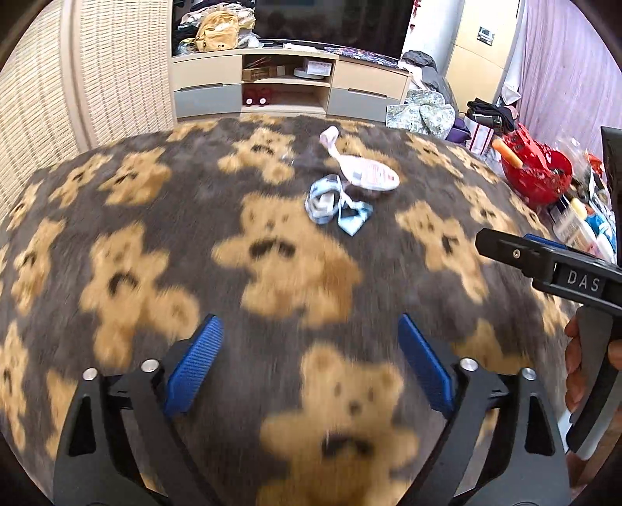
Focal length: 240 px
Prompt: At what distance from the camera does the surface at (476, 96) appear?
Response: 117.2 cm

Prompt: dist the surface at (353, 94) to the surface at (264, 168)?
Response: 127.1 cm

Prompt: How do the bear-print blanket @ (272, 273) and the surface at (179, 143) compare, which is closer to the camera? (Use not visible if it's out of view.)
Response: The bear-print blanket @ (272, 273)

